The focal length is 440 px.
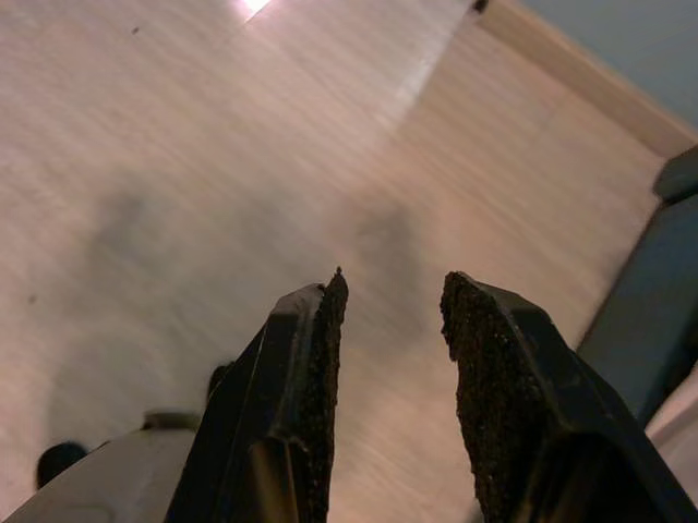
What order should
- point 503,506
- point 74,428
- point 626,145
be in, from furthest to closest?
1. point 626,145
2. point 74,428
3. point 503,506

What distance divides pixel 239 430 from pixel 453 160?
0.706 m

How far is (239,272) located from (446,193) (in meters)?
0.343

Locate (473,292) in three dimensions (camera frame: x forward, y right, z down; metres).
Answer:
(0.088, 0.025, 0.007)

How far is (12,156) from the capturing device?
2.160ft

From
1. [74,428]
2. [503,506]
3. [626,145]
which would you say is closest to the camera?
[503,506]

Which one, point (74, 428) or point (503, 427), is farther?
point (74, 428)

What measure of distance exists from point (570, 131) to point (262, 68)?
0.547m

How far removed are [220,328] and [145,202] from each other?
0.726ft

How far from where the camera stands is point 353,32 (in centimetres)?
76.1

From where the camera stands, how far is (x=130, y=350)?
1.989ft

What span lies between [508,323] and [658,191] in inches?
36.25

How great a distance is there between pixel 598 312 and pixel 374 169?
43.9 centimetres

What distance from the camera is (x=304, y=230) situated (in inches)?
26.14

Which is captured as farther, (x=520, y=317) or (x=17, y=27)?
(x=17, y=27)

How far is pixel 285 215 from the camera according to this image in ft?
2.187

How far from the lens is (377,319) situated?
64.7 centimetres

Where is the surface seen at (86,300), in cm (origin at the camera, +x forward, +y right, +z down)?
(61.5, -36.7, 6.1)

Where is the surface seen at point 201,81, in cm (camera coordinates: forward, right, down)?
(70.9, -23.9, -28.3)

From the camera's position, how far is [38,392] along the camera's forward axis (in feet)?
1.926

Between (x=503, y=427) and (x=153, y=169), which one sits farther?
(x=153, y=169)

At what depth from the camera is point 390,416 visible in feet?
2.059

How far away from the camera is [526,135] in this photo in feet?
2.492
